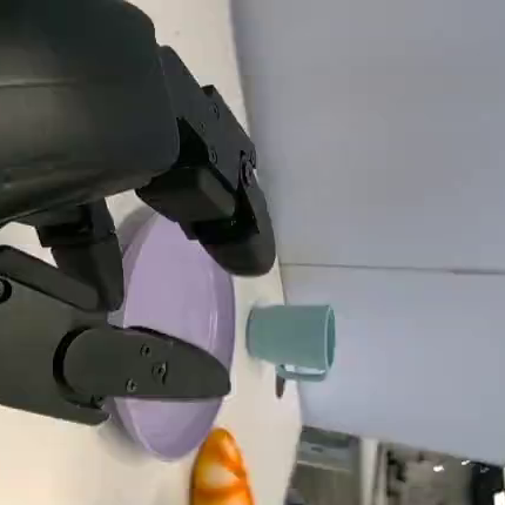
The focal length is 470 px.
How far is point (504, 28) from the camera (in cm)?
42.4
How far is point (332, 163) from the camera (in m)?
0.576
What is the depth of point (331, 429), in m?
0.890
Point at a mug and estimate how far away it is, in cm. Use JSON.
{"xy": [293, 337], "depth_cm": 55.0}
